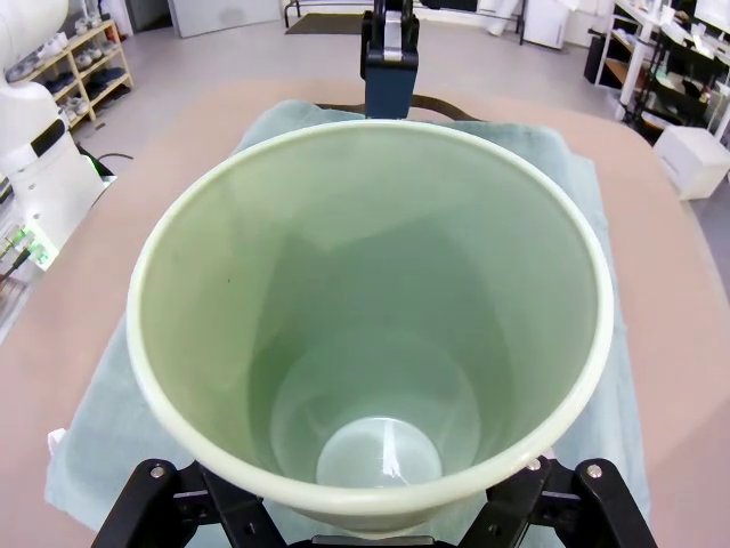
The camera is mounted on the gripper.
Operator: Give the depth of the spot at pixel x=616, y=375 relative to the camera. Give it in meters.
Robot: 0.225
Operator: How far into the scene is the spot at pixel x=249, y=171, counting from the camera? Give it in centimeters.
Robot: 10.6
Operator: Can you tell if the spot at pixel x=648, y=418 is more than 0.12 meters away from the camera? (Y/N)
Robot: Y
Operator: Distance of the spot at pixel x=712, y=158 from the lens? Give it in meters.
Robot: 1.438
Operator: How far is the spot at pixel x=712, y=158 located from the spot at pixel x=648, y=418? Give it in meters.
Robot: 2.031
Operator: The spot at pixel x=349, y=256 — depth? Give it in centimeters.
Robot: 13.2
